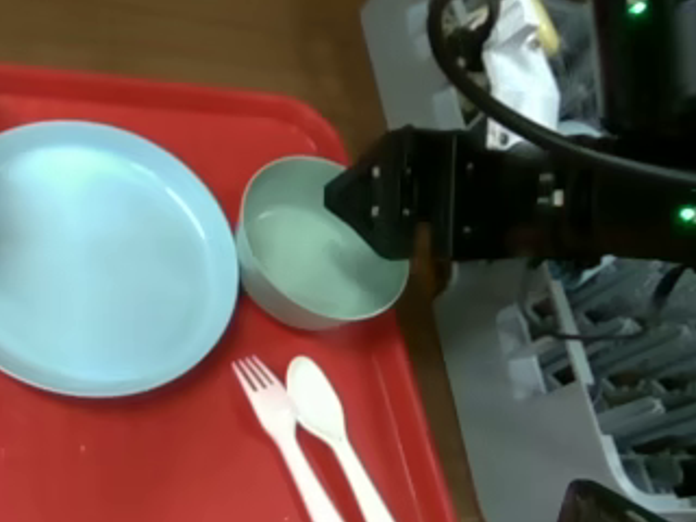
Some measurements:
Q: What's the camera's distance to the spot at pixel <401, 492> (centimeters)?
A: 44.1 centimeters.
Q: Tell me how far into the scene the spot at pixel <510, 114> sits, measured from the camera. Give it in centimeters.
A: Somewhere near 31.7 centimeters.
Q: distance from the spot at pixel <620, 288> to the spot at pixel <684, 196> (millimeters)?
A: Straight line: 256 millimeters.
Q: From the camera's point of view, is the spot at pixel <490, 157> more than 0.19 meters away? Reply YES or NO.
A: YES
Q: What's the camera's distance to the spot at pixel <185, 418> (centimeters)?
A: It's about 39.4 centimeters away.
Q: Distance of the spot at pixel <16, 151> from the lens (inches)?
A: I'd estimate 16.3 inches.
